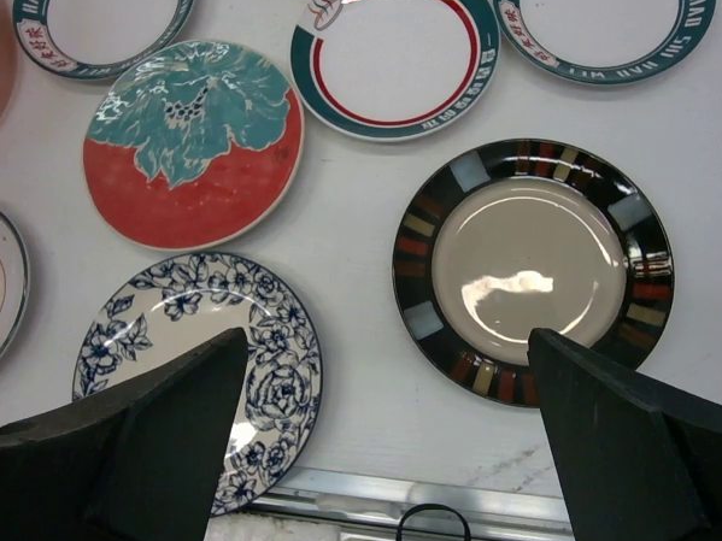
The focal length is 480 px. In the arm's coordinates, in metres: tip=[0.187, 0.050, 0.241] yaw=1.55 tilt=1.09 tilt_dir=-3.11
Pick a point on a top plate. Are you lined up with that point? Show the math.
Top plate: pixel (394, 53)
Going straight down, the gripper lands at: (422, 368)
Offset right in the image ≈ -0.017 m
Offset up in the image ≈ 0.297 m
Image right, in the arm's axes = (cos(yaw), sin(yaw)) = (cos(1.55), sin(1.55)) = (0.021, 1.000)
Image up, in the arm's axes = (-sin(yaw), cos(yaw)) = (-1.000, 0.021)
Move = offset right * image right + offset up * image up = -0.017 * (0.021, 1.000) + 0.297 * (-1.000, 0.021) = (-0.297, -0.011) m
Goal = tip + move = (0.187, 0.050) + (-0.297, -0.011) = (-0.110, 0.039) m
Length of the move = sqrt((-0.297)^2 + (-0.011)^2) = 0.297 m
Lined up (within 0.02 m)? 0.297 >= 0.02, so no
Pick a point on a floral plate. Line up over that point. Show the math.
Floral plate: pixel (194, 143)
Going straight down, the gripper lands at: (422, 368)
Offset right in the image ≈ -0.209 m
Offset up in the image ≈ 0.212 m
Image right, in the arm's axes = (cos(yaw), sin(yaw)) = (cos(1.55), sin(1.55)) = (0.021, 1.000)
Image up, in the arm's axes = (-sin(yaw), cos(yaw)) = (-1.000, 0.021)
Move = offset right * image right + offset up * image up = -0.209 * (0.021, 1.000) + 0.212 * (-1.000, 0.021) = (-0.216, -0.205) m
Goal = tip + move = (0.187, 0.050) + (-0.216, -0.205) = (-0.029, -0.155) m
Length of the move = sqrt((-0.216)^2 + (-0.205)^2) = 0.298 m
Lined up already (within 0.02 m)? 0.298 >= 0.02, so no
